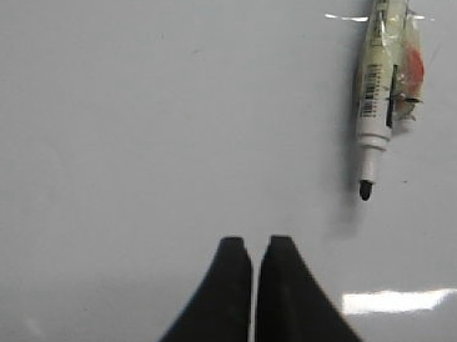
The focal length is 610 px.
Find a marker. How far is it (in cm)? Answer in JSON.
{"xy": [381, 56], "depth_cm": 25.7}
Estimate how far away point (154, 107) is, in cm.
28.2
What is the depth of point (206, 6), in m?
0.296
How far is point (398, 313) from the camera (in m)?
0.249
